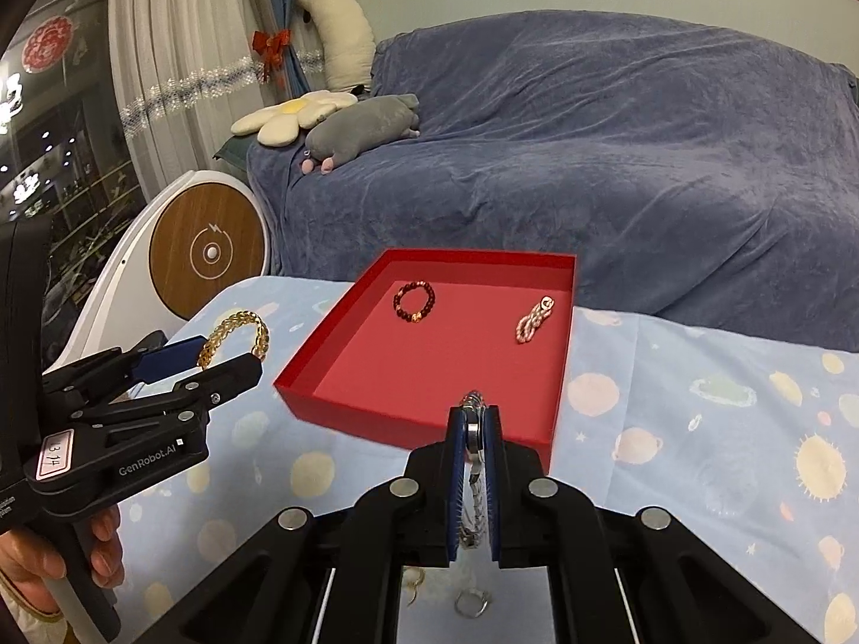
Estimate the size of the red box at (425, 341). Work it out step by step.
True size ≈ 24.8 cm
Endpoints: (318, 325), (565, 364)
Size in pixels = √((565 - 318)² + (364 - 325)²) = 250 px
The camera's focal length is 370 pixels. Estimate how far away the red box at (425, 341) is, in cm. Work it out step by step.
Depth = focal length · true size / size in pixels = 370 · 24.8 / 250 = 36.7 cm
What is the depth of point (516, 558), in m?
0.061
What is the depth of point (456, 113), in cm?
117.1
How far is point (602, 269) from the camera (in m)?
0.766
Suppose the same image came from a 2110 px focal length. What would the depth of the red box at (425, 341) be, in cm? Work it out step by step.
Depth = focal length · true size / size in pixels = 2110 · 24.8 / 250 = 209.3 cm
